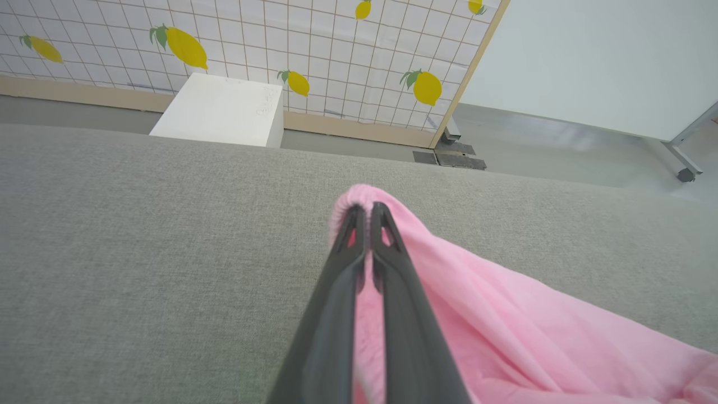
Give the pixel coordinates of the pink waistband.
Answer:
(359, 197)

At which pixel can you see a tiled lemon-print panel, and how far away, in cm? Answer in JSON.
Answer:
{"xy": [313, 45], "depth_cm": 63.5}

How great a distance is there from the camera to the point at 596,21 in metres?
0.729

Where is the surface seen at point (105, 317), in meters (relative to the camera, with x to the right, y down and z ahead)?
(-0.144, 0.072, 0.148)

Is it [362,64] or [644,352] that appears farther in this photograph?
[362,64]

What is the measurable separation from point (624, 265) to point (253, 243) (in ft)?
1.108

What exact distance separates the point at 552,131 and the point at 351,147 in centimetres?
89.6

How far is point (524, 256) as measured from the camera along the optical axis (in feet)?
0.770

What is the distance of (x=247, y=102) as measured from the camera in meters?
0.647

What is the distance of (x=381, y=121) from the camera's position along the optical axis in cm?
80.5

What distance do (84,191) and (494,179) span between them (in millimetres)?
382

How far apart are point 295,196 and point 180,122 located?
49.2cm

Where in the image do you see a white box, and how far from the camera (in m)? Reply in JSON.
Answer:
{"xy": [224, 109], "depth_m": 0.620}

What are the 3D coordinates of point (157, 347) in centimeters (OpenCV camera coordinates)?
(-11.0, 8.6, 14.4)

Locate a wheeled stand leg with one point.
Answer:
[681, 168]

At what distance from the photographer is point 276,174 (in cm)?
24.9

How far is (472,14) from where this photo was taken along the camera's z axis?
23.24 inches

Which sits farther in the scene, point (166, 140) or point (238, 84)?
point (238, 84)

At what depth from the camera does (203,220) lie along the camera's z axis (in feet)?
0.657

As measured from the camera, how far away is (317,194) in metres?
0.240

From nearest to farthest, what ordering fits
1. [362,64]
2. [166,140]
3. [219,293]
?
[219,293], [166,140], [362,64]
